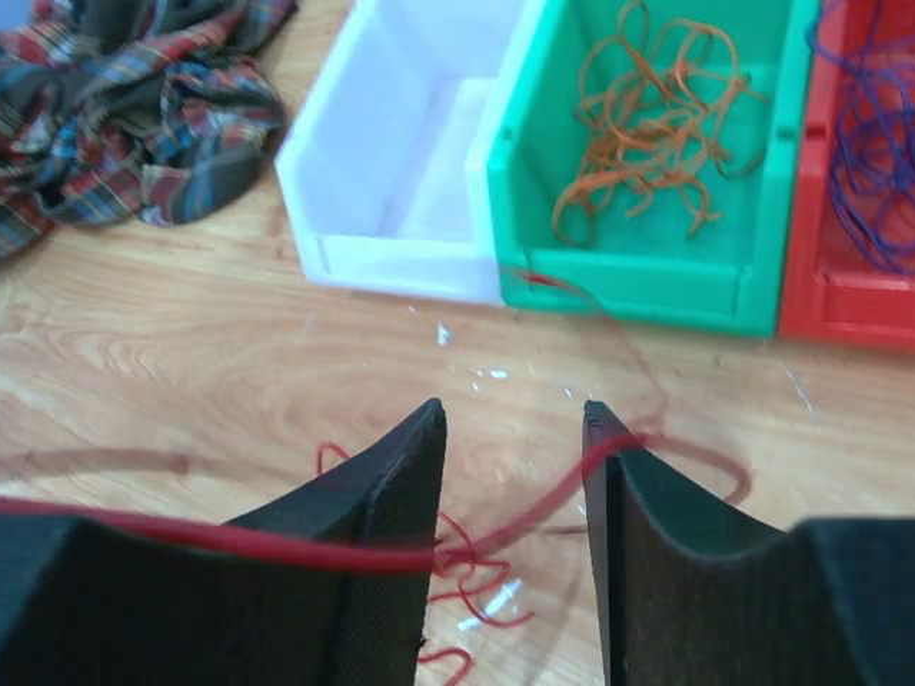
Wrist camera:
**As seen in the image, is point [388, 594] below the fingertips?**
yes

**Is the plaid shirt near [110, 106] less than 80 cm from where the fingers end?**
yes

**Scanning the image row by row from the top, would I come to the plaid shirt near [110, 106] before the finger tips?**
yes

